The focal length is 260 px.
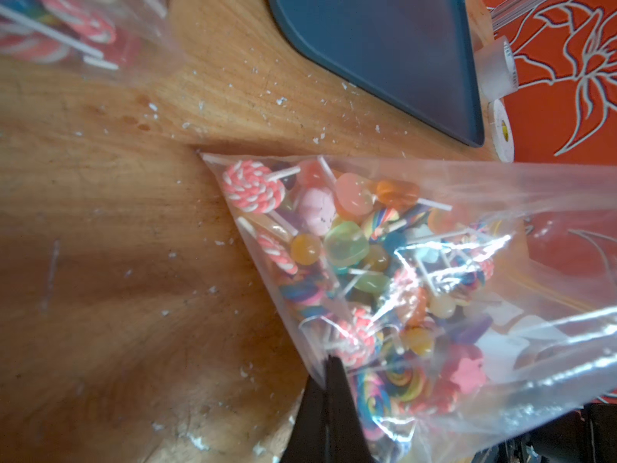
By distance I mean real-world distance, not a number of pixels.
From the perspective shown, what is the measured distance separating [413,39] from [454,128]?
116 millimetres

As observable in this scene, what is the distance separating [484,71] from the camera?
17.03 inches

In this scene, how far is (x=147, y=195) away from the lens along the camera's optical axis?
11.4 centimetres

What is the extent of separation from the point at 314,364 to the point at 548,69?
83.6cm

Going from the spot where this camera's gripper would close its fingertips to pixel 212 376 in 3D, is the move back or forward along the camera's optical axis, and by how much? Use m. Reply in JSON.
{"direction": "forward", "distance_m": 0.026}

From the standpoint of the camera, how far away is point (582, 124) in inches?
20.74

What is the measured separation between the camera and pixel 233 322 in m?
0.131

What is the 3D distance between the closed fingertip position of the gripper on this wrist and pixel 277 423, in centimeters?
6.7

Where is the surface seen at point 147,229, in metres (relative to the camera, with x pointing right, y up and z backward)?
(-0.067, 0.001, -0.113)

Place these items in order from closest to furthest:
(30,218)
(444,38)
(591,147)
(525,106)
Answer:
(30,218) < (444,38) < (591,147) < (525,106)

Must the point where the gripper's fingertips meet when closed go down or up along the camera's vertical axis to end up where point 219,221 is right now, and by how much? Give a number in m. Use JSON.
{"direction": "up", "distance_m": 0.053}

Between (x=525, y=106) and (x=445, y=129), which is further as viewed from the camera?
(x=525, y=106)

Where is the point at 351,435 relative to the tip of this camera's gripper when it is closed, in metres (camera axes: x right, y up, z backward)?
(0.004, 0.002, 0.034)

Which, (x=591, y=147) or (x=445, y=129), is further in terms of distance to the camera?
(x=591, y=147)

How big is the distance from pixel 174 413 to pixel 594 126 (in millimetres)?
829

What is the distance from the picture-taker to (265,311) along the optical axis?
0.467 feet

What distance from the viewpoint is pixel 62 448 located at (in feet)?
0.303

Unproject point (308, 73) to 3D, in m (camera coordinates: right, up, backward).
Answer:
(0.000, 0.104, -0.181)

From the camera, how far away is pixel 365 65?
217 mm

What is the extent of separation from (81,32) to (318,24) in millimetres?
145

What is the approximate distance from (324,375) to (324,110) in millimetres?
161

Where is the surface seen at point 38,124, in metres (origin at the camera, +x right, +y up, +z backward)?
(-0.095, 0.035, -0.096)

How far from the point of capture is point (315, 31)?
18.3 centimetres

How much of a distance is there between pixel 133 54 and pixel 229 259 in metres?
0.094

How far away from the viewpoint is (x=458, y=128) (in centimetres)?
33.8

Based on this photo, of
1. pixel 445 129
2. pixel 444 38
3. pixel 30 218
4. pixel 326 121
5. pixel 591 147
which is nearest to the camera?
pixel 30 218
